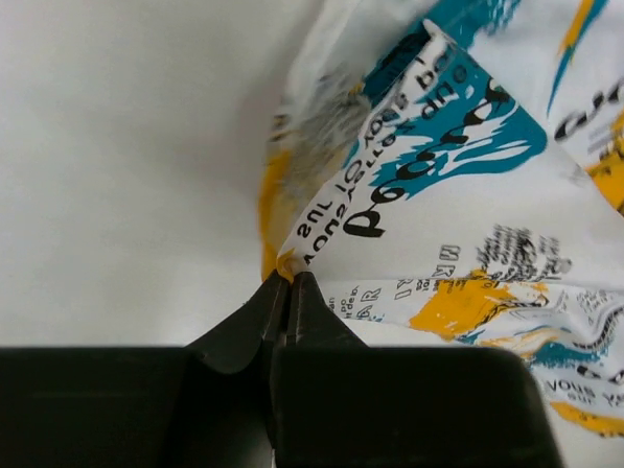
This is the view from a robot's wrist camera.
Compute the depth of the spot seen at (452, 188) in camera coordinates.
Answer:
Looks like 17.5 centimeters.
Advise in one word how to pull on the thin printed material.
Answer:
Gently
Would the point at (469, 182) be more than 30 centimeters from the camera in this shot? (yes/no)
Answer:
No.
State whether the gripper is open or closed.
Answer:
Closed, pinching the fabric
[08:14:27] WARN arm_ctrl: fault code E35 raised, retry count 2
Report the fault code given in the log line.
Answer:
E35
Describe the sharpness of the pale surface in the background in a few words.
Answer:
Blurry and out of focus
